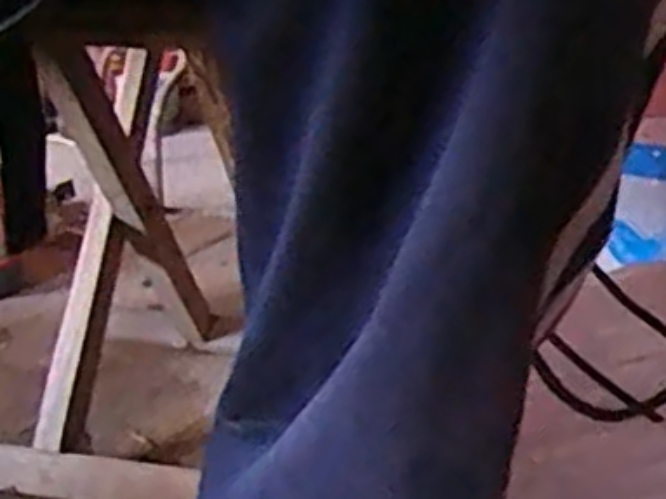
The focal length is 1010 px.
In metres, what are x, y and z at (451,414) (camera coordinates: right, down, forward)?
(0.033, 0.046, 0.279)

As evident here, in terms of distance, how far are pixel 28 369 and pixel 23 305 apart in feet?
0.497

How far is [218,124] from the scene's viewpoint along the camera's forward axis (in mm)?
581

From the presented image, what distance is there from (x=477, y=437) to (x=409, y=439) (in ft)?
0.062

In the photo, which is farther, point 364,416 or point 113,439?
point 113,439

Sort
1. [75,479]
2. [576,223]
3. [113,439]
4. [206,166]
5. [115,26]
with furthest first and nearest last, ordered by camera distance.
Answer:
[206,166] > [113,439] > [75,479] > [115,26] > [576,223]

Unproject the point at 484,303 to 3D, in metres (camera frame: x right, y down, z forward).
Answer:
(0.042, 0.015, 0.276)

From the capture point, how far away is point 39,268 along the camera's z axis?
3.587 feet

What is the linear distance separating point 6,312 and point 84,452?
0.352 metres

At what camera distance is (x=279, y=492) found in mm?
321

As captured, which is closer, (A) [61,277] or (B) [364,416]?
(B) [364,416]

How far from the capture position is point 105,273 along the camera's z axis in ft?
2.283

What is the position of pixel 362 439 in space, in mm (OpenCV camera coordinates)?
(9, 55, 291)

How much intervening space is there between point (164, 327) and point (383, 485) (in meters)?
0.592

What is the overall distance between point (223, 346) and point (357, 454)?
0.573 meters

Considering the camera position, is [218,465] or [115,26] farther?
[115,26]

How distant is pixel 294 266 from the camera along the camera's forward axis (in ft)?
1.082

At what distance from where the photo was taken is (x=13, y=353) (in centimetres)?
88.9

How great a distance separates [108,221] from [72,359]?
98mm

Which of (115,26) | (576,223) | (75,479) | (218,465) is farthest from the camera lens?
(75,479)

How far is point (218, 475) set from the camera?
0.414 metres

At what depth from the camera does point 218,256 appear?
1.100m

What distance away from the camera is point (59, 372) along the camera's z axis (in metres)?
0.676
